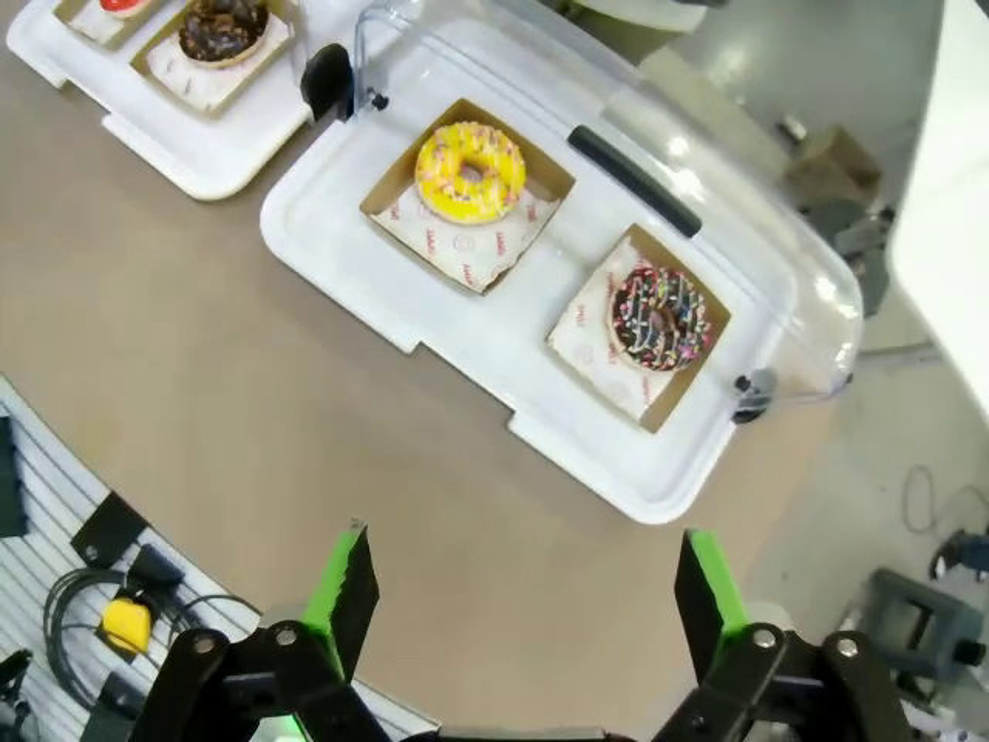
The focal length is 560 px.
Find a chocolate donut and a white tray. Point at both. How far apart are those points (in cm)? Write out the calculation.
Chocolate donut: at (660, 325), depth ~ 47.7 cm
White tray: at (651, 475), depth ~ 49.6 cm
Gap across the image ~ 13.5 cm
Depth gap = 49.6 - 47.7 = 1.9 cm
Distance = sqrt(gap across the image**2 + depth gap**2) = sqrt(13.5**2 + 1.9**2) = 13.6 cm
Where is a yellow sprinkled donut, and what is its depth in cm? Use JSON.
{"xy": [461, 147], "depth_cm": 45.2}
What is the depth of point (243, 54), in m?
0.430
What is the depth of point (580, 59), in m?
0.319
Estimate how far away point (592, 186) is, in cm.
50.3
